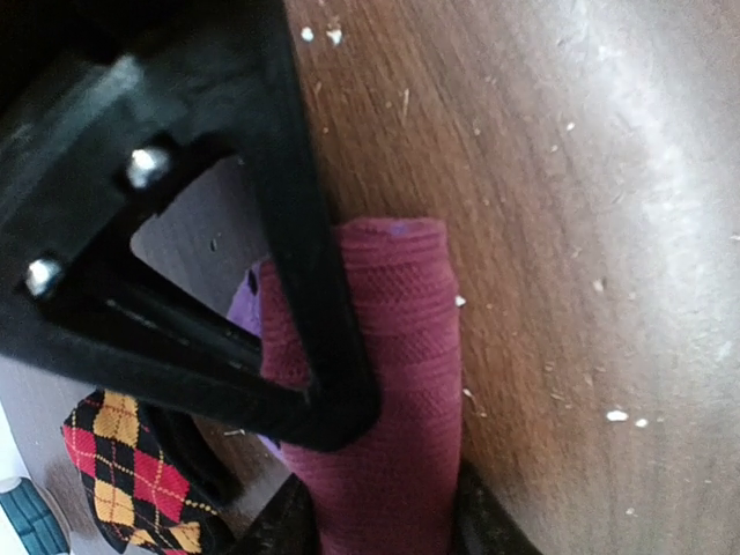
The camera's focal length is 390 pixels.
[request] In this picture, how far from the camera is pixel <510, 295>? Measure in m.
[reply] 0.086 m
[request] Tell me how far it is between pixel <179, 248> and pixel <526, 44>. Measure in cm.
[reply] 12.1 cm
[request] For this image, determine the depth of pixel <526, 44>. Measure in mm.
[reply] 74 mm
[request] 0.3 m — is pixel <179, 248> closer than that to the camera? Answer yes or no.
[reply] Yes
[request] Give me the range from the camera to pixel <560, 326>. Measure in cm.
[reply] 8.2 cm
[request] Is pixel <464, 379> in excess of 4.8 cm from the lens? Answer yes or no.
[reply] Yes
